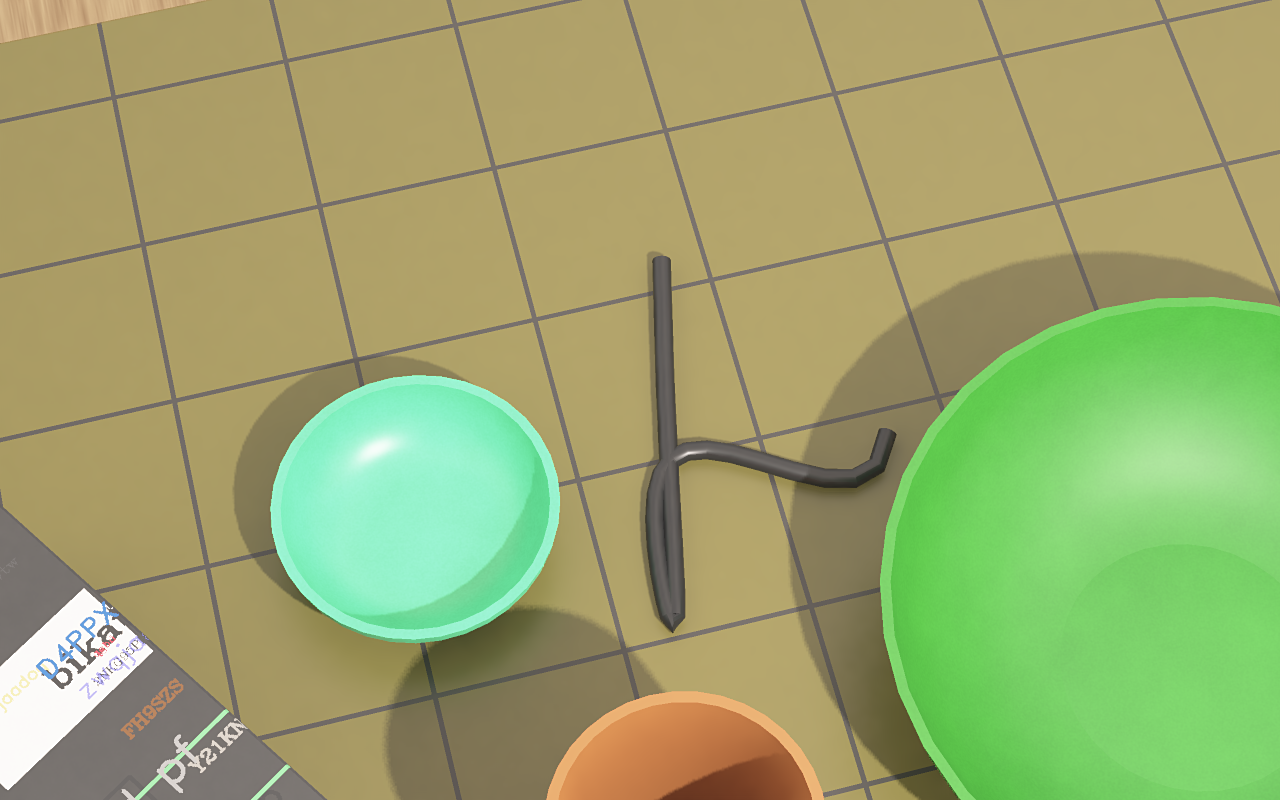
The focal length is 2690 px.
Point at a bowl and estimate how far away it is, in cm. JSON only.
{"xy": [415, 508], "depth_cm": 82.3}
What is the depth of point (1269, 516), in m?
0.819
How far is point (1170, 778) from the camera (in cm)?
78.4
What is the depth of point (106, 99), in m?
0.894
